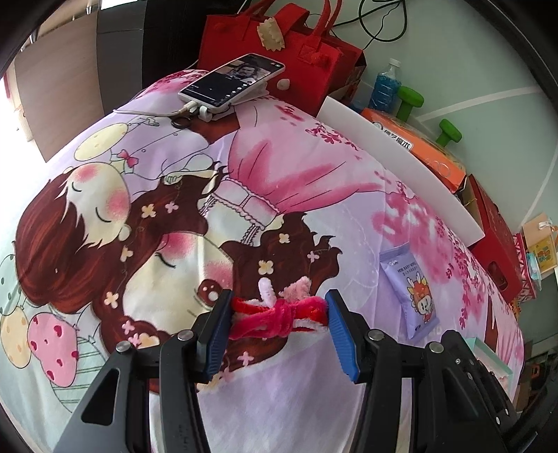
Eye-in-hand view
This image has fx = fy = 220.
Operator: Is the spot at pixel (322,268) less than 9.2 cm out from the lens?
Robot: no
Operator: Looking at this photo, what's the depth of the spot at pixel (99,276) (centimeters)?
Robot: 11.7 cm
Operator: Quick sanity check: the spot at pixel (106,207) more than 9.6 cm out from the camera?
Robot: yes
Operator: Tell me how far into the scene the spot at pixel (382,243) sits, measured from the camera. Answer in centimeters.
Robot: 21.4 cm
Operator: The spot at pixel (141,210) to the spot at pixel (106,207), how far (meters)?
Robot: 0.034 m
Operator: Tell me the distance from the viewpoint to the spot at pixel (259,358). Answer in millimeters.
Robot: 127 mm
